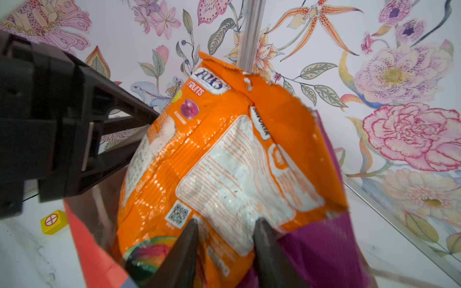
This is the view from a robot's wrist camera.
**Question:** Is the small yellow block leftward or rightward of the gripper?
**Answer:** Left.

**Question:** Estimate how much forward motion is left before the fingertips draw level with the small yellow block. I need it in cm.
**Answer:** 14.7 cm.

